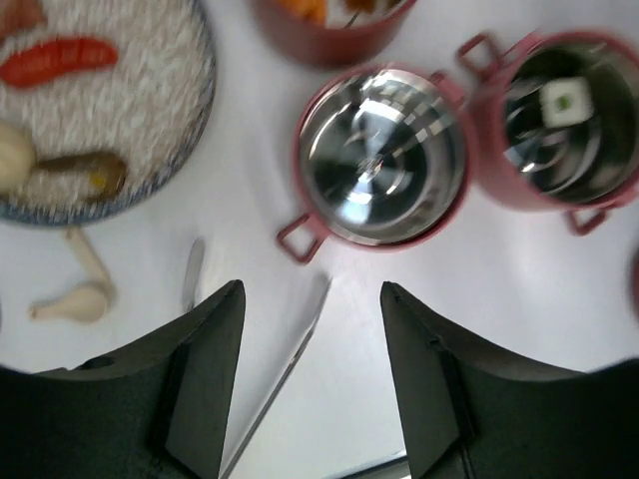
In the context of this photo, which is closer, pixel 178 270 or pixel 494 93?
pixel 494 93

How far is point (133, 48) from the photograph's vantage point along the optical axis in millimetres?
330

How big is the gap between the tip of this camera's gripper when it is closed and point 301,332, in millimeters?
223

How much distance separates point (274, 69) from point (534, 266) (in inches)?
12.10

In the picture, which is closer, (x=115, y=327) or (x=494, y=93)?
(x=494, y=93)

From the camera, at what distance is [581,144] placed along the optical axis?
363mm

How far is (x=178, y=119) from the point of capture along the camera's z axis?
1.088 ft

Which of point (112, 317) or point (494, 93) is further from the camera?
point (112, 317)

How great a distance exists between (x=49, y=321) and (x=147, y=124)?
19.8cm

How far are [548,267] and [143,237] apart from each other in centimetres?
38.2

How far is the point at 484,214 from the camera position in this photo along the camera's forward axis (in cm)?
36.8

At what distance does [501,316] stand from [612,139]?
0.19 meters

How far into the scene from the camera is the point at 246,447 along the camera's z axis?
36.3 centimetres

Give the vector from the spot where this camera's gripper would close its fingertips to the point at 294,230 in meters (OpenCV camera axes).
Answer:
(-0.022, -0.031, 0.201)

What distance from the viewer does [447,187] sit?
327 mm

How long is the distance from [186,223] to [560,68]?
1.181 ft

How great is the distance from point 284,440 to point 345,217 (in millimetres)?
219

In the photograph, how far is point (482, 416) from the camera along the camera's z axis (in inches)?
2.44

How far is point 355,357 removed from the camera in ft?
1.20

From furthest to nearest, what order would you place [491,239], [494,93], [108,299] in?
[491,239]
[108,299]
[494,93]

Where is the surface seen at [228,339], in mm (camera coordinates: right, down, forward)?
(-28, 30, 119)

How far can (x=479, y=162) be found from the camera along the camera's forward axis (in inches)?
13.60

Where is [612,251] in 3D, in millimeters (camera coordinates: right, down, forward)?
(287, 9, 379)

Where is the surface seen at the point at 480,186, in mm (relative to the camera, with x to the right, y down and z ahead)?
(150, -54, 365)

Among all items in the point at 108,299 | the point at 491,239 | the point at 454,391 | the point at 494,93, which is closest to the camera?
the point at 454,391

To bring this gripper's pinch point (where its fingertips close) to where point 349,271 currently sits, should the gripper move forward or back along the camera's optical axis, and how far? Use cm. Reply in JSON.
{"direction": "forward", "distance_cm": 21.3}

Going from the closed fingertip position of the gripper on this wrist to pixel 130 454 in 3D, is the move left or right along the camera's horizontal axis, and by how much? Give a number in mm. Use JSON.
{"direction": "left", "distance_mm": 29}
